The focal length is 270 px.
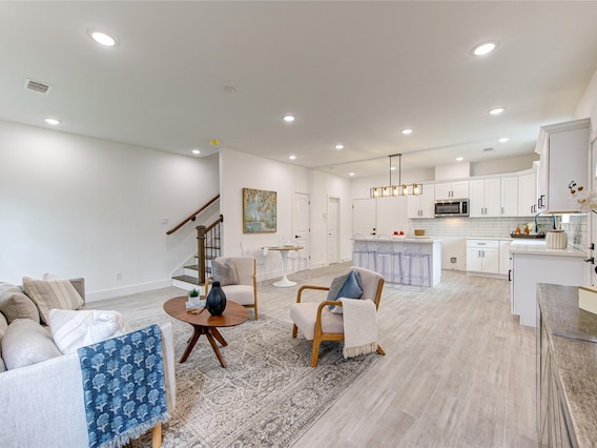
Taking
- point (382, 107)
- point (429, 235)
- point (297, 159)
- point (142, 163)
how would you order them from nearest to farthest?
point (382, 107), point (142, 163), point (297, 159), point (429, 235)

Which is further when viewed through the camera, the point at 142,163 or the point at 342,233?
the point at 342,233

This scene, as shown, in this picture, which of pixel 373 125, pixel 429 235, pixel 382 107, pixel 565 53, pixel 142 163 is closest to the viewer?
pixel 565 53

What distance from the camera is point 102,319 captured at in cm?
151

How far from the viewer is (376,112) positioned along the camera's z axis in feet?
11.8

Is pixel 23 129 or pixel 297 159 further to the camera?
pixel 297 159

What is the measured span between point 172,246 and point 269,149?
2895 mm

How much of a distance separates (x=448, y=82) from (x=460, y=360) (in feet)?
9.21

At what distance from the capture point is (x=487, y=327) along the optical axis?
10.9 feet

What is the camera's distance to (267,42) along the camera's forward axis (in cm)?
219

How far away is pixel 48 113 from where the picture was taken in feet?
11.6

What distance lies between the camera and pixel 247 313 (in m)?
2.52

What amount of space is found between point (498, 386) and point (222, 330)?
9.12ft

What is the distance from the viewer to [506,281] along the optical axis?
579cm

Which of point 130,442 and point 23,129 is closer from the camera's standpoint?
point 130,442

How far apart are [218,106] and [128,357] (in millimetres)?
2958

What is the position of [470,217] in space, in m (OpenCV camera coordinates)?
(4.23, -0.17, 6.63)

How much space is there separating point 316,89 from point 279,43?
2.81 ft

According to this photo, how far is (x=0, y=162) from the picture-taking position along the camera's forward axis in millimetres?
3763

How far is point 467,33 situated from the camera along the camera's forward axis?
82.8 inches

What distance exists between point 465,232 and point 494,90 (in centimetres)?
476

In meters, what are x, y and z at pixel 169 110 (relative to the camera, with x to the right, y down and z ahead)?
(-1.70, -1.49, 3.51)

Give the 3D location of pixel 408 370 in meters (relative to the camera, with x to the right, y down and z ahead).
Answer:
(0.98, 1.30, 2.39)
